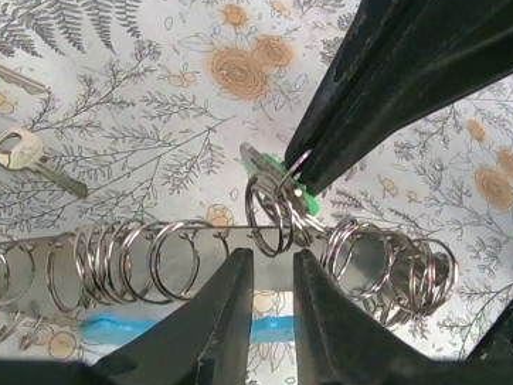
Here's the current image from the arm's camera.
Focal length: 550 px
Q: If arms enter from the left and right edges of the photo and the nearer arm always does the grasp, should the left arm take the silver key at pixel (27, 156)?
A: yes
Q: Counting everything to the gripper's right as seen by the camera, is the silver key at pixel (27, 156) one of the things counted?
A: no
